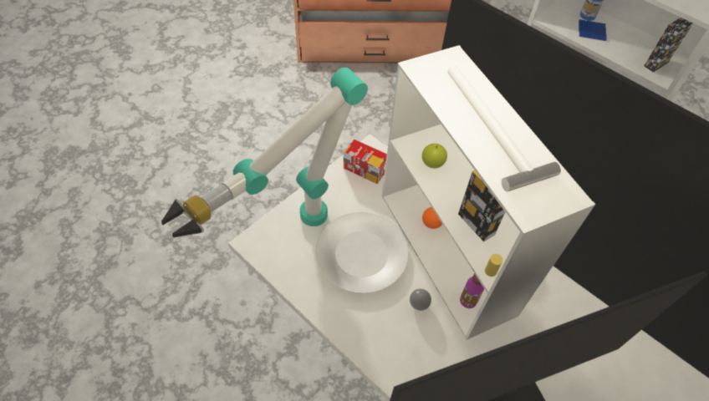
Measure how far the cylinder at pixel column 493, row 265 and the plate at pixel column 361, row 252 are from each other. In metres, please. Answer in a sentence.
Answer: The real-world distance between the cylinder at pixel column 493, row 265 and the plate at pixel column 361, row 252 is approximately 0.44m.
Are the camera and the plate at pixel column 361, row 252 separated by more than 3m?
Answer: no
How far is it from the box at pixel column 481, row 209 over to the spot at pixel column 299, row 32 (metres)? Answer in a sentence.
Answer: The distance separating the box at pixel column 481, row 209 and the spot at pixel column 299, row 32 is roughly 1.91m.
